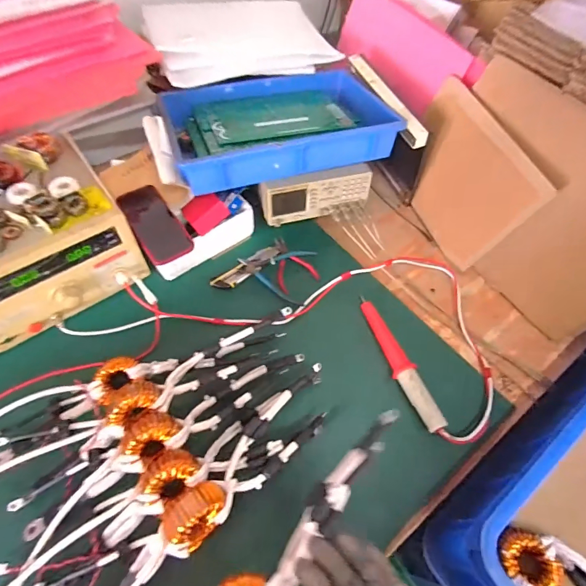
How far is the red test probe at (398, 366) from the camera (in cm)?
62.6
